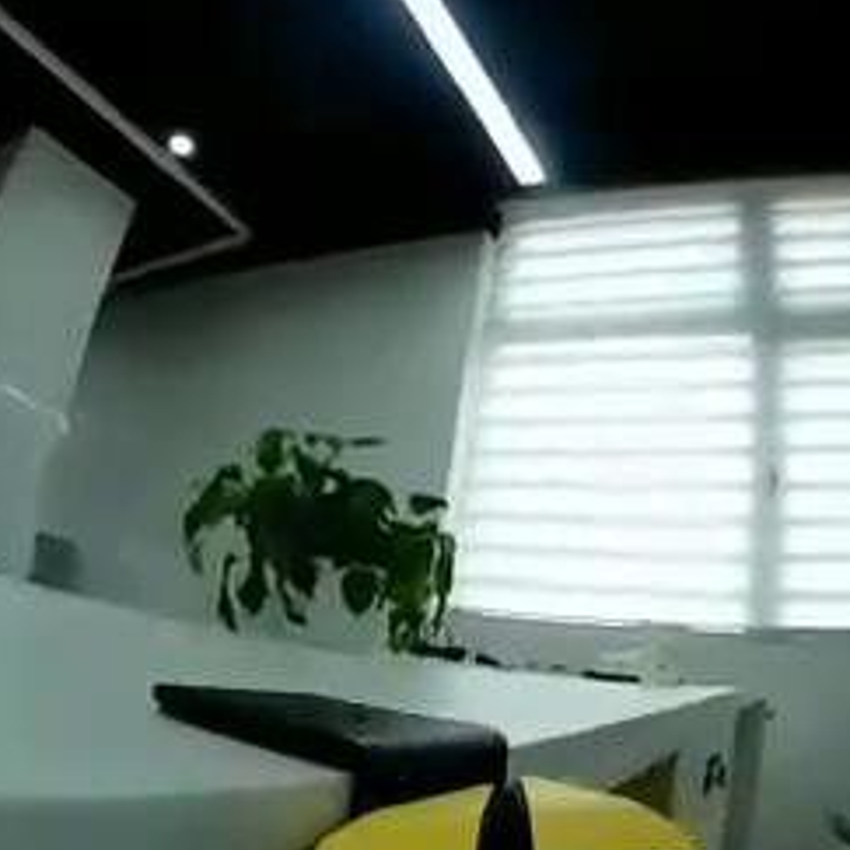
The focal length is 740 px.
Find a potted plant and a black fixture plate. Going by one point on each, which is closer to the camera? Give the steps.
Potted plant: at (316, 526), depth ≈ 101.8 cm
Black fixture plate: at (327, 732), depth ≈ 9.9 cm
Depths: 9.9 < 101.8
Answer: black fixture plate
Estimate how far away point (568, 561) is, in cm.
254.1
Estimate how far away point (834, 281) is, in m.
2.551
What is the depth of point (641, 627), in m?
2.345
